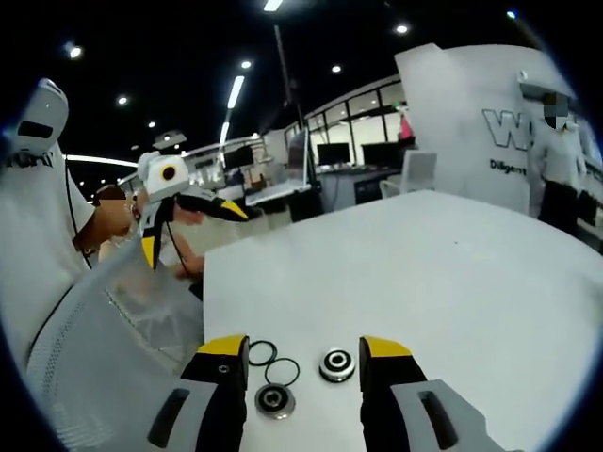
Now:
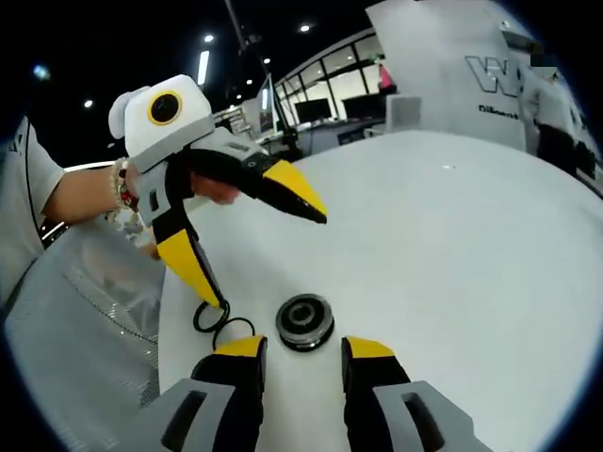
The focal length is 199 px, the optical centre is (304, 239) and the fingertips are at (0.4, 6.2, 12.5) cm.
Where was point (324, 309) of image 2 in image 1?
[350, 357]
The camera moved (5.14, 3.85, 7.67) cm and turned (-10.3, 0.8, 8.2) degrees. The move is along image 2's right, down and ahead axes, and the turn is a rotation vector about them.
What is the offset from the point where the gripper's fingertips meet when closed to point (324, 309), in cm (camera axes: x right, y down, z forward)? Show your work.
Same point in image 1: (350, 357)
Lens distortion: too large to triangulate
Estimated depth: about 13.3 cm
Right of the camera: about 1.4 cm
Down from the camera: about 4.9 cm
Offset = (right, down, depth) - fingertips = (1.4, 4.9, 13.3) - (0.4, 6.2, 12.5) = (1.0, -1.3, 0.8) cm
Between the fingers? maybe
